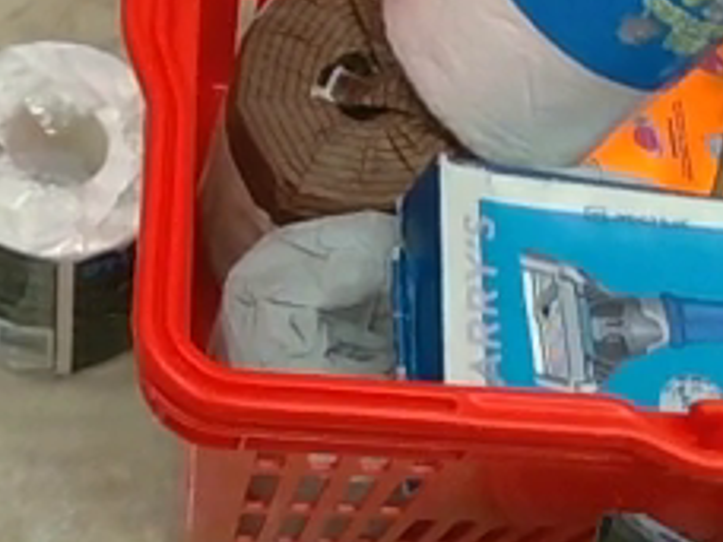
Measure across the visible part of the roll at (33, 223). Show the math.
True size ≈ 13.5 cm
Edges: (33, 42), (33, 372)
Apparent size = 372 - 42 = 330 px
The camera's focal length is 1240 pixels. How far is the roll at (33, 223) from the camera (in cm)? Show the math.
Distance = focal length · true size / apparent size = 1240 · 13.5 / 330 = 50.7 cm
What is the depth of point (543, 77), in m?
0.45
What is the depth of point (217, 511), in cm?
40.9
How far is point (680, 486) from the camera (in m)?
0.38
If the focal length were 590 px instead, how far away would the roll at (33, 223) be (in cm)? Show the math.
Distance = focal length · true size / apparent size = 590 · 13.5 / 330 = 24.1 cm
